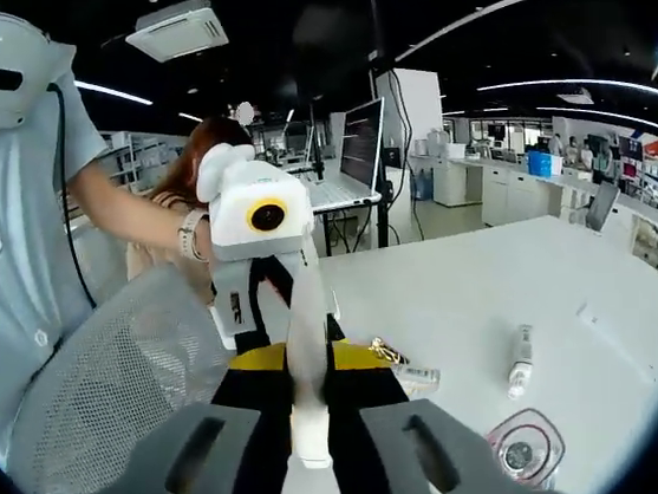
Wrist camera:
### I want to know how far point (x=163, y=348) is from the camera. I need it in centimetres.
Around 23.2 centimeters.

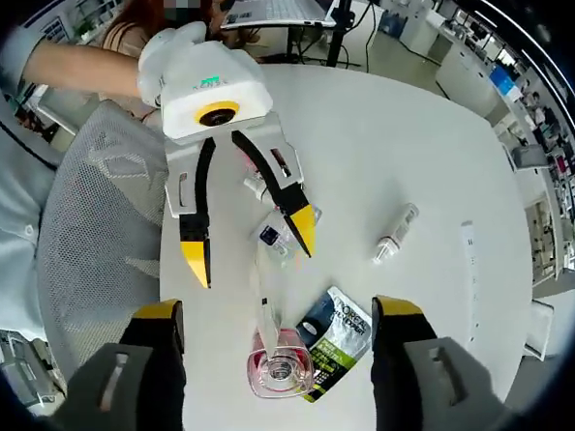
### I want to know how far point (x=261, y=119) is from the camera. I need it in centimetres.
Around 14.1 centimeters.

